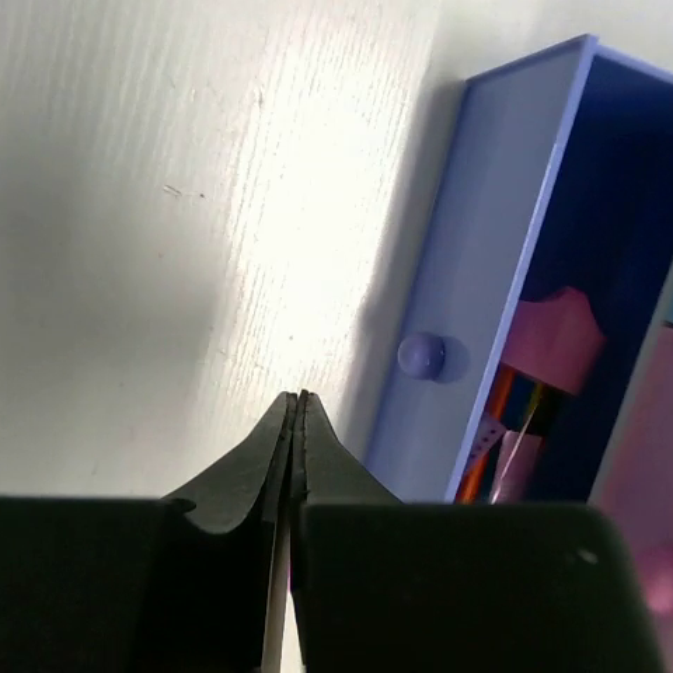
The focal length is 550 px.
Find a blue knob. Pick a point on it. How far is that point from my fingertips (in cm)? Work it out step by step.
Where the fingertips would meet: pixel (298, 406), depth ≈ 14.9 cm
Blue knob: pixel (422, 351), depth ≈ 21.4 cm
Ahead = object depth - fingertip depth = 21.4 - 14.9 = 6.5 cm
Right of the fingertips ≈ 4.6 cm
Down from the fingertips ≈ -1.4 cm
Distance = √(ahead² + right² + down²) = √(6.5² + 4.6² + (-1.4)²) = 8.1 cm
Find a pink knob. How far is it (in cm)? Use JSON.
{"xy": [668, 574], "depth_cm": 16.5}
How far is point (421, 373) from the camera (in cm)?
21.3
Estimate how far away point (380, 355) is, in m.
0.256
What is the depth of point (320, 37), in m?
0.212
